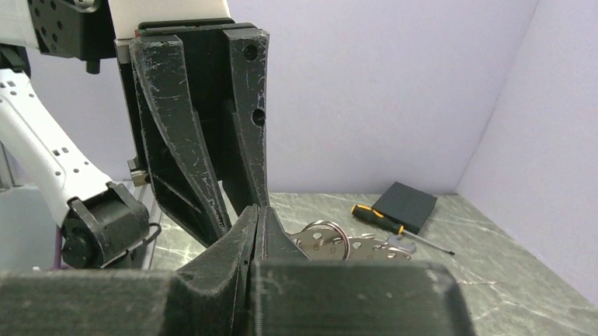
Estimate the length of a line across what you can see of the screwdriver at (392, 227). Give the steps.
Actual size ≈ 16.5 cm
Endpoints: (352, 207), (433, 247)
Apparent size = sqrt((433 - 352)^2 + (247 - 207)^2) = 90 px
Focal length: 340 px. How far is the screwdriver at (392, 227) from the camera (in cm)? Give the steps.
Distance from the camera = focal length * actual size / apparent size = 340 * 16.5 / 90 = 62.3 cm
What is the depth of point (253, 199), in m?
0.174
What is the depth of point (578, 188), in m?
0.578
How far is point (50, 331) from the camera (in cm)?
3.0
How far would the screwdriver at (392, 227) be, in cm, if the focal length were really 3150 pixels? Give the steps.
Distance from the camera = focal length * actual size / apparent size = 3150 * 16.5 / 90 = 577.5 cm
